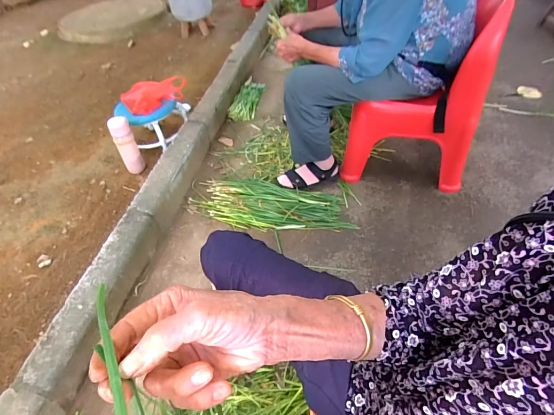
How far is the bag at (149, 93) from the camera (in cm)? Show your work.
Edge pixels: (125, 106), (185, 78)
Actual span ~ 27.6 cm
Apparent span = sqrt((185 - 125)**2 + (106 - 78)**2) = 66 px
Focal length ~ 330 px
Distance from the camera = focal length * actual span / apparent span = 330 * 27.6 / 66 = 138.0 cm
